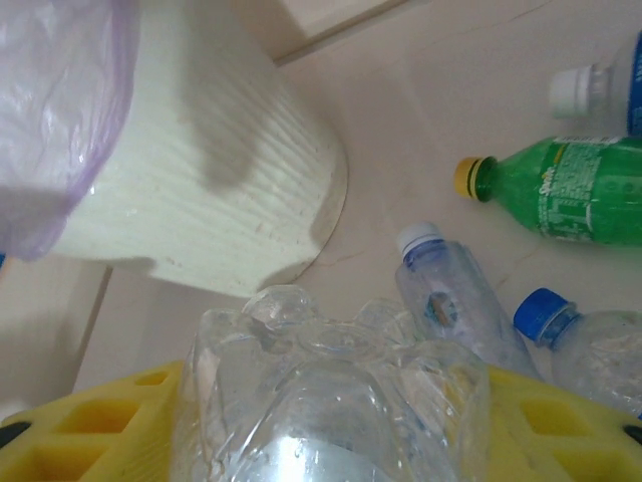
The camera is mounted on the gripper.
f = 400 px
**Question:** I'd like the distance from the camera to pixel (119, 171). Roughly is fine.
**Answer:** Depth: 23 cm.

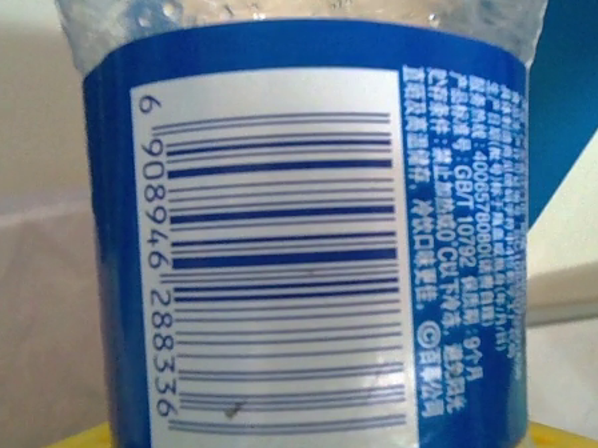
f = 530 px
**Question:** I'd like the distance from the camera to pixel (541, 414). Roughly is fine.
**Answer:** Depth: 55 cm.

